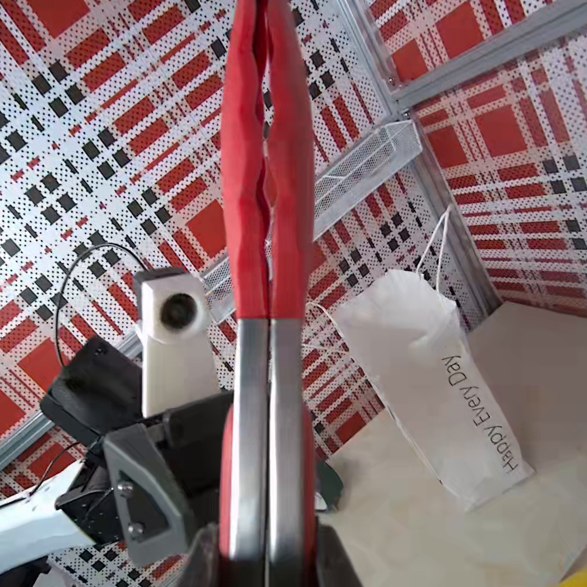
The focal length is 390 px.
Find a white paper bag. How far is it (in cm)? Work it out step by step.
Location: (420, 360)
Opposite edges: (394, 416), (474, 363)
Span in the image = √((474 - 394)² + (416 - 363)²) = 96 px
True span ≈ 11.2 cm
Distance from the camera = focal length · true span / span in the image = 390 · 11.2 / 96 = 45.5 cm
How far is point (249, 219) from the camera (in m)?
0.083
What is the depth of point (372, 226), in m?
0.786
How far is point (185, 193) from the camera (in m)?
0.661
